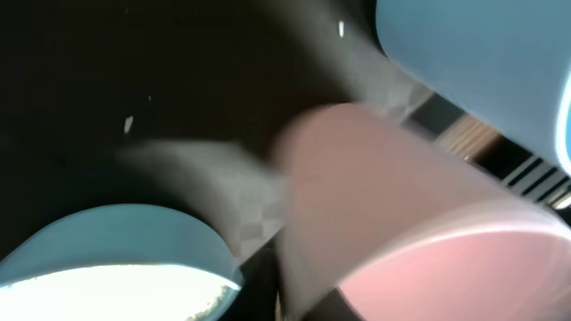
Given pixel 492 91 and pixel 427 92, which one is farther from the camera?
pixel 427 92

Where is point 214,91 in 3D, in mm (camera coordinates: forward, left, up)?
(117, 29, 28)

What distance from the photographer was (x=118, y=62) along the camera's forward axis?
0.10m

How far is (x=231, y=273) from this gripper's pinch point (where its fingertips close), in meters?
0.04

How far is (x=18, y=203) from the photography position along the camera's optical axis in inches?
4.58

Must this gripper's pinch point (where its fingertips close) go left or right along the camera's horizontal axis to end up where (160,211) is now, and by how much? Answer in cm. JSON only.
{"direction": "left", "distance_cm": 5.4}

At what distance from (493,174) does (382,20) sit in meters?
0.14

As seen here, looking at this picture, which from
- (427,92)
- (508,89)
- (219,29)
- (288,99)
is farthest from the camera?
(427,92)

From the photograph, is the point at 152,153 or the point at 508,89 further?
the point at 152,153

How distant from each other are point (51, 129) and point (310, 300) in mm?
111

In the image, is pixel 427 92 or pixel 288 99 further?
pixel 427 92

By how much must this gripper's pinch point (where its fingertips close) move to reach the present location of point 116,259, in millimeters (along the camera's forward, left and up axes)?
(1, 57, 0)

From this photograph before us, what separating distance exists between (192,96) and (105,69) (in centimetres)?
3.0

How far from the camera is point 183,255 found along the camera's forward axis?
0.11m

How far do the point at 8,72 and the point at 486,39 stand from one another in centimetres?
14.3

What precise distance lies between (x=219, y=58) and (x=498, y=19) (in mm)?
87

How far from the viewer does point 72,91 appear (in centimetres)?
10.2

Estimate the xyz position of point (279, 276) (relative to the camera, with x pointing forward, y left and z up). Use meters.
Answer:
(0.075, 0.002, -0.030)

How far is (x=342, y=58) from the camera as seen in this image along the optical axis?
0.409ft

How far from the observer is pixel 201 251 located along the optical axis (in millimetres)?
117

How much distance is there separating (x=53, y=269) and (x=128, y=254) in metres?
0.02

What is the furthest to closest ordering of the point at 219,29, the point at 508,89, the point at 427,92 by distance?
the point at 427,92
the point at 219,29
the point at 508,89

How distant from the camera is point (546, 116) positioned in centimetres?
6.3

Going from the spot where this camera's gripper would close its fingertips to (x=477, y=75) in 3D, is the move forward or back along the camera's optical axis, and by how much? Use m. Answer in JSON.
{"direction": "back", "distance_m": 0.017}

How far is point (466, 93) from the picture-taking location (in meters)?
0.09

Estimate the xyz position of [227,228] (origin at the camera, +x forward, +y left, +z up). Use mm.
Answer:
(154, 32, -36)

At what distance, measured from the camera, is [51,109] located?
0.338 feet
